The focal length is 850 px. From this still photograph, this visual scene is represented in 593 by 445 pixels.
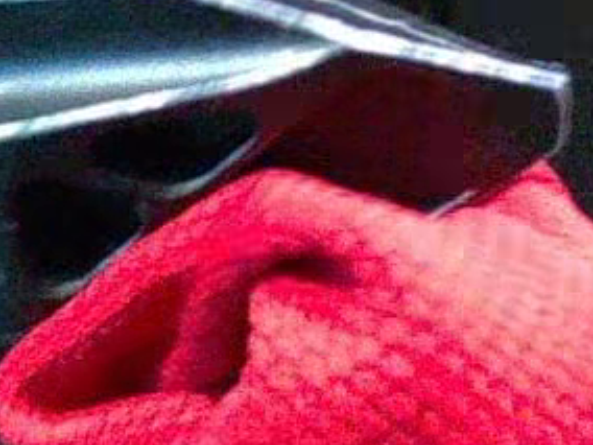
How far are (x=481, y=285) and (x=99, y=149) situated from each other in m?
0.030

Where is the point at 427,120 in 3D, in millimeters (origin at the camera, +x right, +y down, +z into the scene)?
(10, -8, 67)

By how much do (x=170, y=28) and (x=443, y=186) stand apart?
2.6 centimetres

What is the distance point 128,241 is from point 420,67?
0.090 ft

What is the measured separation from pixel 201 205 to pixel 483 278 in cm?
2.1

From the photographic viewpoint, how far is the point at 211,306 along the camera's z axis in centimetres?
6.3

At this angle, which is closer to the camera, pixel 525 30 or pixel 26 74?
pixel 26 74

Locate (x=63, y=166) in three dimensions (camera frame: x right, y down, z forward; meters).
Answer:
(-0.018, -0.004, 0.063)

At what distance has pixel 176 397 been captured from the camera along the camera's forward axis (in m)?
0.066

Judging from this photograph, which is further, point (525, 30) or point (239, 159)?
point (525, 30)

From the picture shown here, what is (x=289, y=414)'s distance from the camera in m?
0.060

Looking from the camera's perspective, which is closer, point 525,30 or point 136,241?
point 136,241

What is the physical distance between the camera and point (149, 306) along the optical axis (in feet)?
0.205

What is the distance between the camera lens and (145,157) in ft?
0.214

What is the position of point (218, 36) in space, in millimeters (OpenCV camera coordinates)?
(-6, -14, 63)

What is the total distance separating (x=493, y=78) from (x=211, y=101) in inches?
0.88

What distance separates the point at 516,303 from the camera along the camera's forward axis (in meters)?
0.062

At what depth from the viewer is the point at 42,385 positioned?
0.066 m

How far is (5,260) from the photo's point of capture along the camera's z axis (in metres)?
0.067

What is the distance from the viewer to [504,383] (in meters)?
0.059
